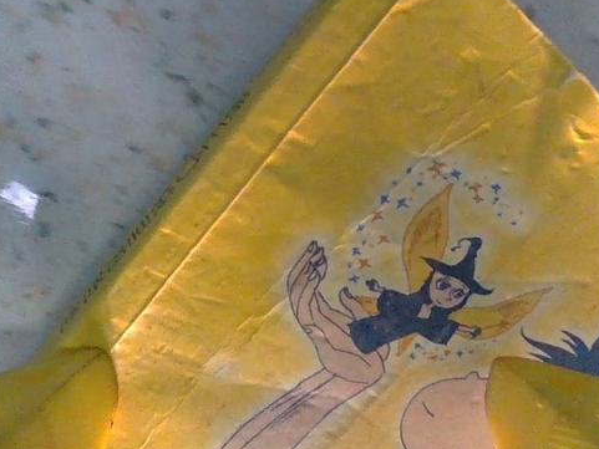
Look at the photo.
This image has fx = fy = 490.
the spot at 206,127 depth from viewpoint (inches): 3.6
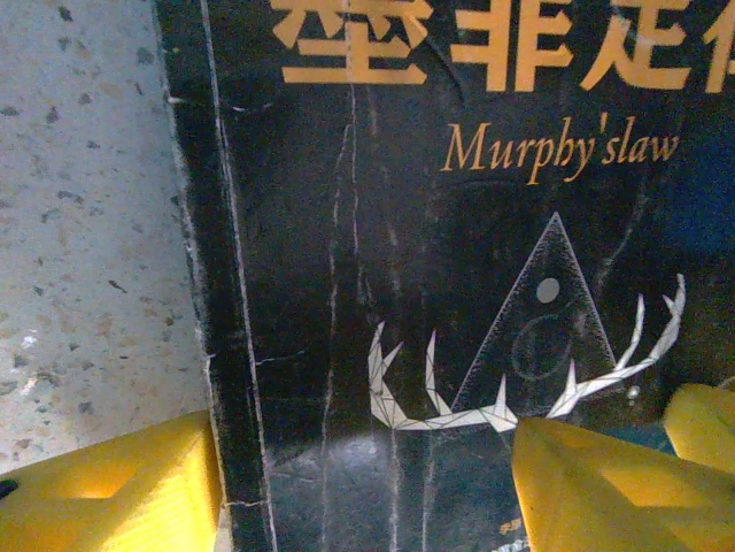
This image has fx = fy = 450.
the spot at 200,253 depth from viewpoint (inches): 2.8
